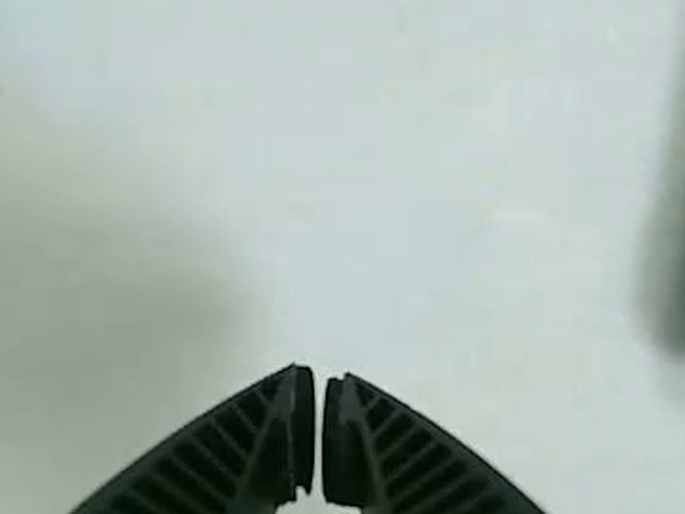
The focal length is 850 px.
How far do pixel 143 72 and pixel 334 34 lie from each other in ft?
0.102

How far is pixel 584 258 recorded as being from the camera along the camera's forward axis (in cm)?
16.0

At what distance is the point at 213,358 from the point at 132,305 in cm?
1.8

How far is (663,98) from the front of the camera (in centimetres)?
15.1

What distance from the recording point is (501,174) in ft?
0.497

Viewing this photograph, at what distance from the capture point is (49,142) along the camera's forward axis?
13.9 centimetres

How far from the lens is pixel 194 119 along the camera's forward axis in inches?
5.54

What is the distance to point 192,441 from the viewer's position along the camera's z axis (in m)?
0.108

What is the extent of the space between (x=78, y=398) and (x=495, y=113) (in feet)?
0.297

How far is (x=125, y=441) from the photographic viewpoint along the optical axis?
0.161 metres

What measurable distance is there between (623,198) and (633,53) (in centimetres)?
2.6

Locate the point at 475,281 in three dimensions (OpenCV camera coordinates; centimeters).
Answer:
(2.5, 0.5, 15.8)

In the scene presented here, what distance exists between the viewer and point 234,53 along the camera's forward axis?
0.453 feet

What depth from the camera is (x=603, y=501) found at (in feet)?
0.593

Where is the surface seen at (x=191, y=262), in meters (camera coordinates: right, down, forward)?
(-0.027, 0.001, 0.150)

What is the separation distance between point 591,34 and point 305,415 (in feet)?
0.259

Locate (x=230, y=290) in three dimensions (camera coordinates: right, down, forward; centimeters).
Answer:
(-2.0, 0.6, 15.2)

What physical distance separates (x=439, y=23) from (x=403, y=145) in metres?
0.021
